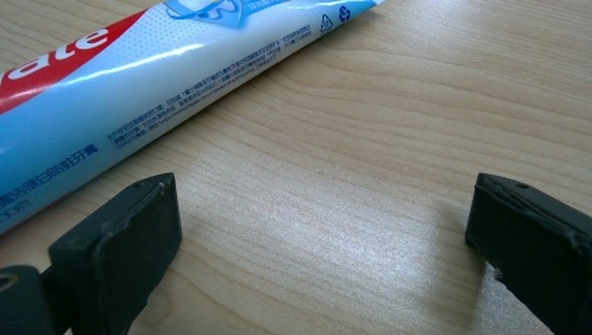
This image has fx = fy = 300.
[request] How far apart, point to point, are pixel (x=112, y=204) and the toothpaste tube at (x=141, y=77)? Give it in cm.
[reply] 4.5 centimetres
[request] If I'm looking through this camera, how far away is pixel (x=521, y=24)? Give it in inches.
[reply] 5.7 inches
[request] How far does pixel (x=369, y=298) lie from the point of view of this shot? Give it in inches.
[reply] 3.6 inches
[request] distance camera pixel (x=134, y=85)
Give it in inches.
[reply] 3.7 inches
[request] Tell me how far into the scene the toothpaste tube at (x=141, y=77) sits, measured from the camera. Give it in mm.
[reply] 94 millimetres
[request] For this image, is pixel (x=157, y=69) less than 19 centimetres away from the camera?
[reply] Yes
